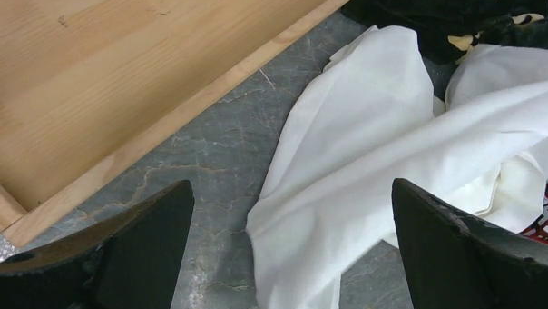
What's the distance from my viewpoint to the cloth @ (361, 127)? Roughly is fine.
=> Roughly 44 centimeters.
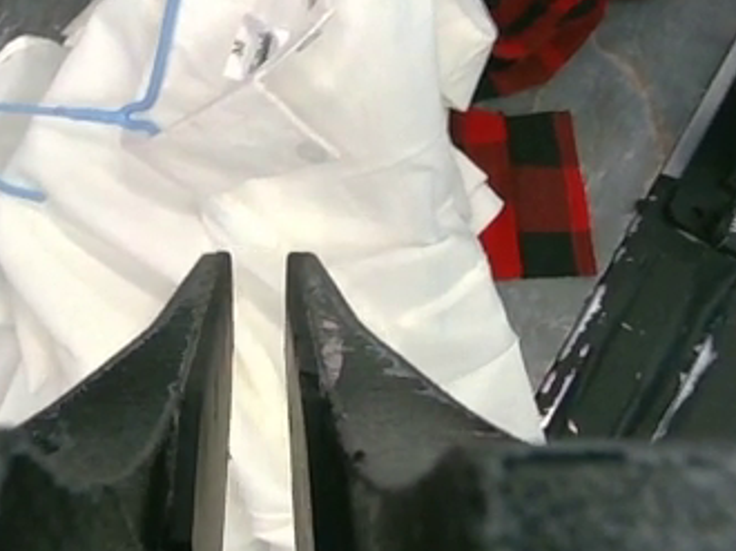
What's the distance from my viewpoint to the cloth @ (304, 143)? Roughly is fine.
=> Roughly 36 centimeters.
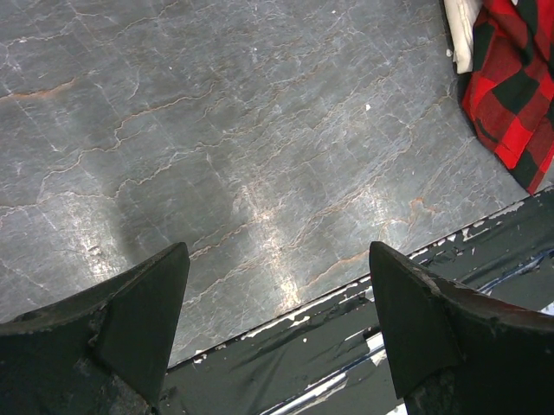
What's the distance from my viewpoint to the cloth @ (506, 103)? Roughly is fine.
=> Roughly 30 centimeters.
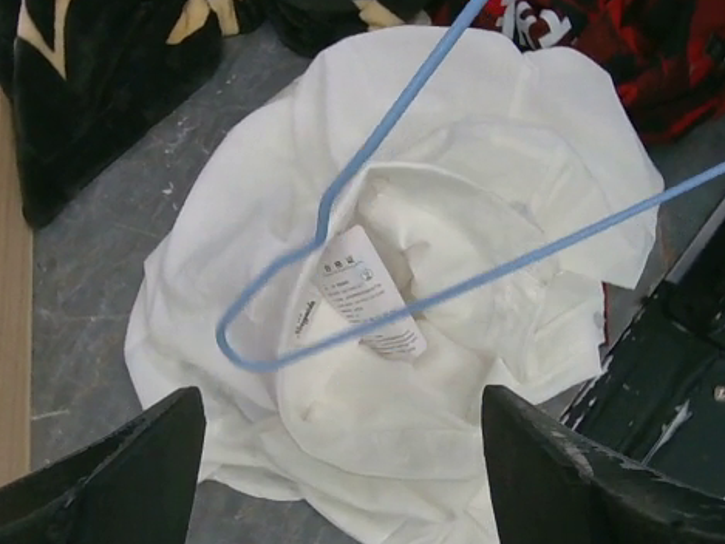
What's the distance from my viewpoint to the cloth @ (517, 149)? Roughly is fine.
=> Roughly 38 centimeters.
